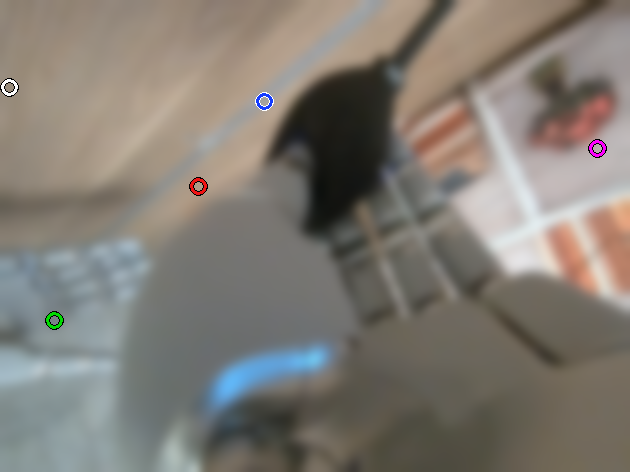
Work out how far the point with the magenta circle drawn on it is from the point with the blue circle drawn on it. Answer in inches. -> 16.2 in
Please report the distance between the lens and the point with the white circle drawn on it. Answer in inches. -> 9.7 in
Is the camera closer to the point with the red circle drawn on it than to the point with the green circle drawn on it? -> no
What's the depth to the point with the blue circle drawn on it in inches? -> 13.7 in
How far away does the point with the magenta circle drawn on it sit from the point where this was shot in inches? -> 13.1 in
